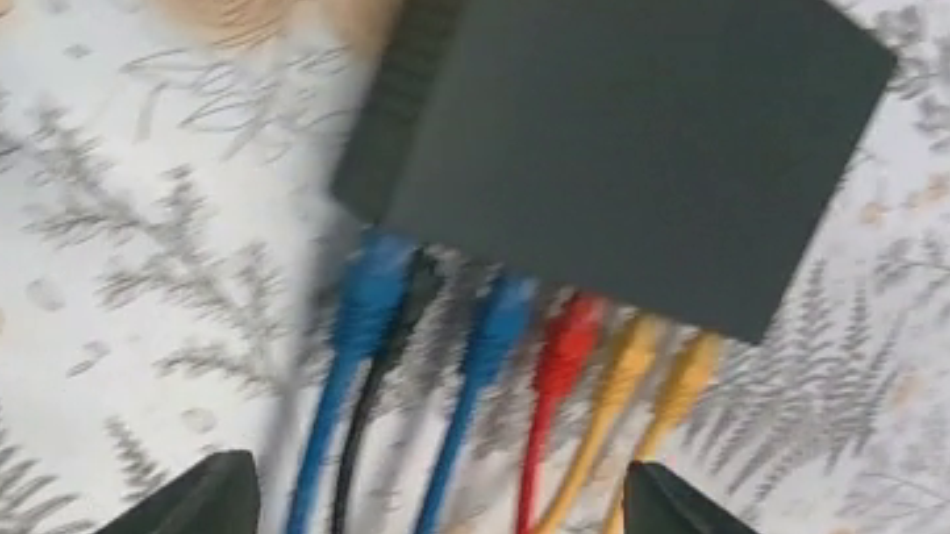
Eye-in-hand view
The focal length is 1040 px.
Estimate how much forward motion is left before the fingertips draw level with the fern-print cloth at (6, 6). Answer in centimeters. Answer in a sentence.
The remaining forward travel before the fingers are even with the fern-print cloth at (6, 6) is 9.3 cm.
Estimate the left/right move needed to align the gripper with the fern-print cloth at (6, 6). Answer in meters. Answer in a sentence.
The lateral shift required before the jaws line up with the fern-print cloth at (6, 6) is 0.082 m to the left.
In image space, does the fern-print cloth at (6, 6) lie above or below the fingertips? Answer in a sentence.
The fern-print cloth at (6, 6) appears above the fingertips in the 2D image.
